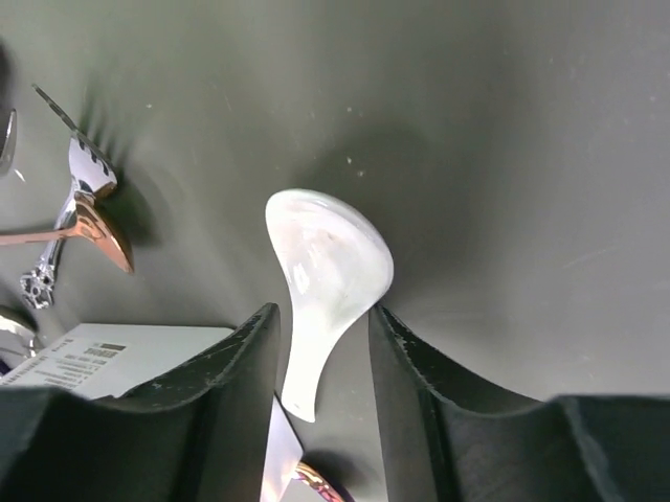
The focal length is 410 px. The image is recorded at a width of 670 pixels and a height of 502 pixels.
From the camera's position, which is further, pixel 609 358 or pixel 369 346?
pixel 369 346

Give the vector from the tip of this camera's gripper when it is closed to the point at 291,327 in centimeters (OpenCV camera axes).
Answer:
(-1.5, 1.1, 2.5)

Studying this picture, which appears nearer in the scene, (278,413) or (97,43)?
(97,43)

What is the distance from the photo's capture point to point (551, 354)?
128mm

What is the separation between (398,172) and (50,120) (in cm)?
15.2

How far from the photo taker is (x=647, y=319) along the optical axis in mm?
110

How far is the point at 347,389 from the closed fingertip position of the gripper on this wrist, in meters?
0.051

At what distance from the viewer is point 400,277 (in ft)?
0.451

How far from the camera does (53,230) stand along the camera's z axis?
209 mm

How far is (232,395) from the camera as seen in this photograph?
0.248ft

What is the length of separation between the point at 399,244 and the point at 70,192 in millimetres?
157

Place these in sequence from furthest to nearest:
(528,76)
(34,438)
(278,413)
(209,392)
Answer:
(278,413), (528,76), (209,392), (34,438)

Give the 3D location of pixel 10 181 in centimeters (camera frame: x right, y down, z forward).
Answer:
(-16.7, -3.8, 20.9)

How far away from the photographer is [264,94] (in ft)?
0.408

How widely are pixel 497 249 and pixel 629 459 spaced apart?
0.093 metres

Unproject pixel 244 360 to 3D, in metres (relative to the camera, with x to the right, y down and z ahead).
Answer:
(-0.020, 0.023, 0.091)

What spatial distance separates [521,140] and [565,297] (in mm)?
48

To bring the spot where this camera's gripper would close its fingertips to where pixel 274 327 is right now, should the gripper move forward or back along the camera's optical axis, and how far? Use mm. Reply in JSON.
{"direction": "back", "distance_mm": 18}

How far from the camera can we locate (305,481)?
228mm

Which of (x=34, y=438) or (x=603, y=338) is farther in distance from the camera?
(x=603, y=338)

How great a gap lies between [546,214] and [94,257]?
0.687ft

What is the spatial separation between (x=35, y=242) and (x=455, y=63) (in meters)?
0.237

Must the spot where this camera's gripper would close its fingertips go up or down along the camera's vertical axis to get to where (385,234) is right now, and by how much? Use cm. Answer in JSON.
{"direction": "up", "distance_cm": 2.6}

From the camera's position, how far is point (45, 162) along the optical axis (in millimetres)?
189

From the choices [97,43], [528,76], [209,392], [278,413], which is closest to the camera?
[209,392]

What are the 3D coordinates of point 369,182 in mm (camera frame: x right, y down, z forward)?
(10, -22, 124)

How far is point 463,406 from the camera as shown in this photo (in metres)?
0.062
